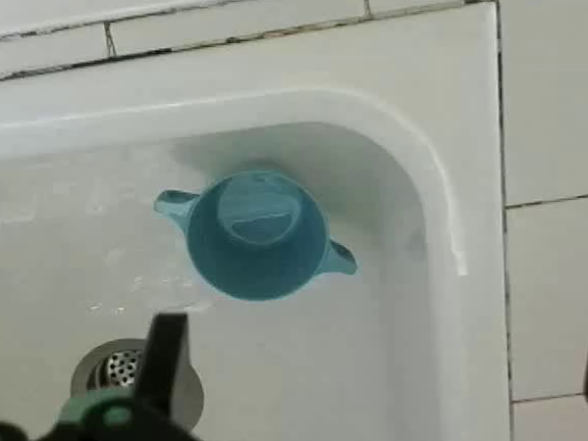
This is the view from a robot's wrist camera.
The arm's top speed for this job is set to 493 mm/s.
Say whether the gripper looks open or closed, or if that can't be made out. can't be made out
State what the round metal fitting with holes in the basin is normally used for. It lets water drain out of the basin while catching larger debris.
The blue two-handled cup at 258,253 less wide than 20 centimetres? yes
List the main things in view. blue two-handled cup, white basin, metal drain, white tiles, part of the gripper
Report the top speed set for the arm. The arm's top speed is set to 493 mm/s.
